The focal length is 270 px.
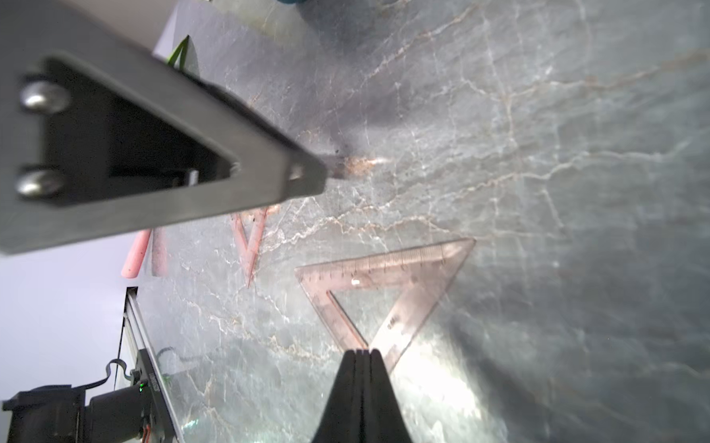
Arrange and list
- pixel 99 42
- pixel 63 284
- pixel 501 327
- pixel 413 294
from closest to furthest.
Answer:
pixel 99 42 < pixel 501 327 < pixel 413 294 < pixel 63 284

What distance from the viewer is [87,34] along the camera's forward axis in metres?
0.063

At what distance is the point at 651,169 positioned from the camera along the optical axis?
73 millimetres

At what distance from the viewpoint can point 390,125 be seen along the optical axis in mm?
137

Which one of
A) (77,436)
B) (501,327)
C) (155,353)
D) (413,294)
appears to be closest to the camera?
(501,327)

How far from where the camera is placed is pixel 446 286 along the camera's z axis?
111 millimetres

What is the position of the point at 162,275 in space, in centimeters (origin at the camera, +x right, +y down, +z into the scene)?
(-29.9, 7.9, 42.1)

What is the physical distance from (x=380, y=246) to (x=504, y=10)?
0.346 feet

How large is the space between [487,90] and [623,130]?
0.045 m

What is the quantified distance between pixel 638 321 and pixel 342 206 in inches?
4.89

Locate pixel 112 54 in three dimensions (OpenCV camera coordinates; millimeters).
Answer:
(-60, -38, 66)

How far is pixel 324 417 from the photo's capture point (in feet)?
0.217

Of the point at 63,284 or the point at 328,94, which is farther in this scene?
the point at 63,284

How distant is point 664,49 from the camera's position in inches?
2.87

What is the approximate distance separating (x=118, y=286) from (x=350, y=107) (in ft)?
2.268

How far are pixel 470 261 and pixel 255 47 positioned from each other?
10.51 inches

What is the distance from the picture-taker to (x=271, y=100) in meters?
0.225

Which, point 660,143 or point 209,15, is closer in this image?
point 660,143

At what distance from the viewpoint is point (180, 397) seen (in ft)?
1.050

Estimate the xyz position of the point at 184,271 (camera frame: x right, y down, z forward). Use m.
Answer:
(-0.218, 0.060, 0.346)

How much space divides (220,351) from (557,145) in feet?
0.949

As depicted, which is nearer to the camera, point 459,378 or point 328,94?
point 459,378

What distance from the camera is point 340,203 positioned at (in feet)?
0.517
